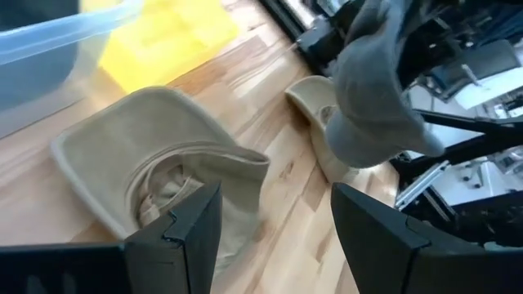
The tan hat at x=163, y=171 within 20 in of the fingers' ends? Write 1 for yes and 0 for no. 1
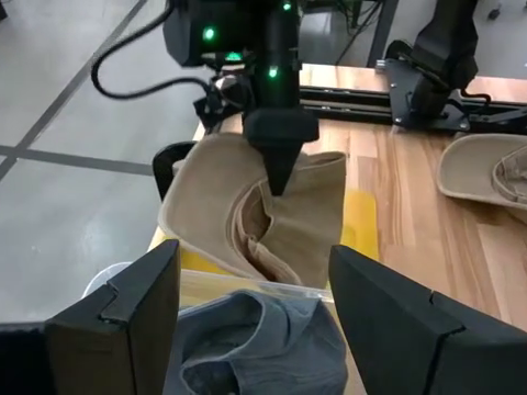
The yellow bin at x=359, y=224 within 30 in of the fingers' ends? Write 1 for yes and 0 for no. 1
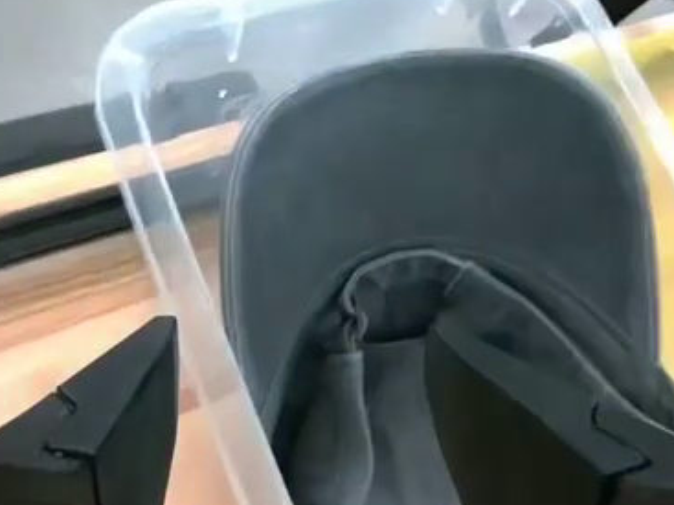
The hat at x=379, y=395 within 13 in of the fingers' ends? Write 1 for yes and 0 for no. 1
